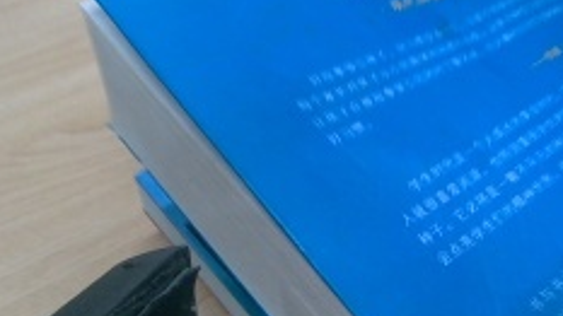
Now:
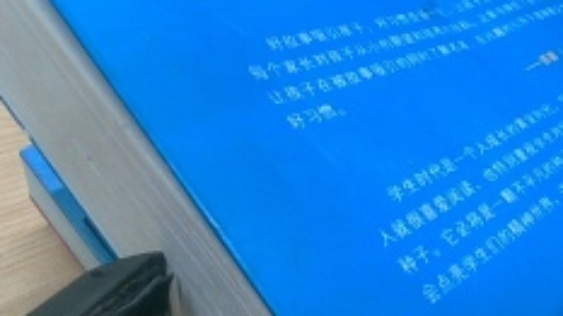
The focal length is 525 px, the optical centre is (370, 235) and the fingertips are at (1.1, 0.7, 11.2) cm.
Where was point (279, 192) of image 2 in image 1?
[324, 188]
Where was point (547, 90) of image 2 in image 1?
[550, 82]
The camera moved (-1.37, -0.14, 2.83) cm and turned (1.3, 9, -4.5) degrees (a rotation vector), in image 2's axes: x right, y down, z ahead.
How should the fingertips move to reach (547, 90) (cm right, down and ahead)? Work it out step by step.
Same point in image 1: (550, 82)
Lens distortion: small
With the camera's turn undone = (550, 82) rotated by (-1.3, -9, 4.5) degrees = (471, 112)
Disparity in x = 471 - 547 = -76 px
Pixels from centre = 471 - 370 = 101 px
Depth = (focal length * move right - pixels from centre * move ahead) / disparity = (525 * (-1.37) - 101 * 2.83) / (-76) = (-719.25 - 285.83) / (-76) = -1005.08 / (-76) = 13.2 cm
Right of the camera = (x - centre x) * depth / focal length = (547 - 370) * 13.2 / 525 = 4.5 cm
Down from the camera = (y - centre y) * depth / focal length = (90 - 235) * 13.2 / 525 = -3.6 cm
Offset = (right, down, depth) - fingertips = (4.5, -3.6, 13.2) - (1.1, 0.7, 11.2) = (3.4, -4.3, 2.0) cm
If I closed now, would that point be between the fingertips? no
